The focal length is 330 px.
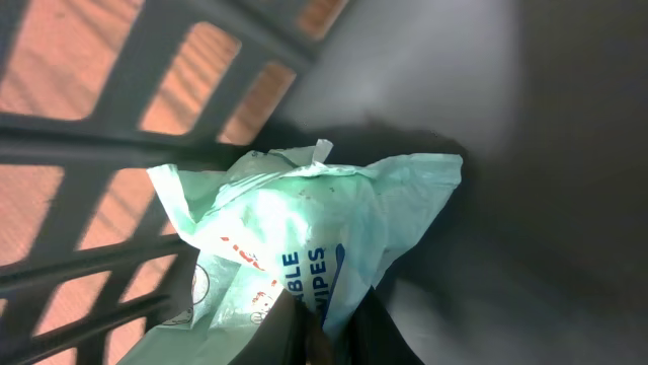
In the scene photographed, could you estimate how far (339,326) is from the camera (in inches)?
3.01

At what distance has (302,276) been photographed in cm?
8.0

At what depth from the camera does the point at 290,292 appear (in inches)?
3.16

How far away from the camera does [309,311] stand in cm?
7.8

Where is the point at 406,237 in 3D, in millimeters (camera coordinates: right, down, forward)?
(24, 16, 98)

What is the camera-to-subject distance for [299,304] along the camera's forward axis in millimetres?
78

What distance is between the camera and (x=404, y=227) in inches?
3.85

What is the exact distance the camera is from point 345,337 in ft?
0.254

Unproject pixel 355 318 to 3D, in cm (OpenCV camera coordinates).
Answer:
(0.6, 2.9, 7.1)

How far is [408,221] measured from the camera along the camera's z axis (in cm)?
9.8

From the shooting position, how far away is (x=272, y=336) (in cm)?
6.3

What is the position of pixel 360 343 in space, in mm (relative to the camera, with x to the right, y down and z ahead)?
(6, 30, 61)
